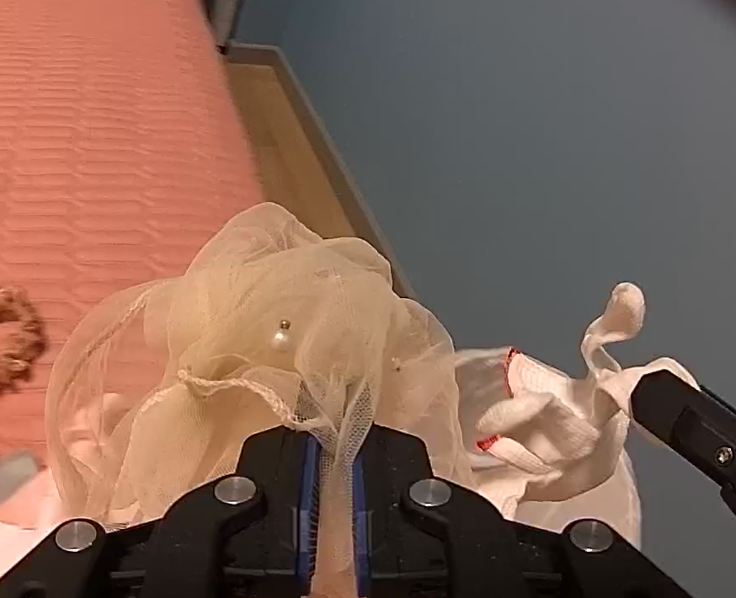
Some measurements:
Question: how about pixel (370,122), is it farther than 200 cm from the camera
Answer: No.

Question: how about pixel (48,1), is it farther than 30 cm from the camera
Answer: Yes.

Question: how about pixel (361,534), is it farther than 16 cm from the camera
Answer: No.

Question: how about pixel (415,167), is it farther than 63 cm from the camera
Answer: Yes.

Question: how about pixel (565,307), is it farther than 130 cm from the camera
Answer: No.

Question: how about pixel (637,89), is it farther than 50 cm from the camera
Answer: Yes.

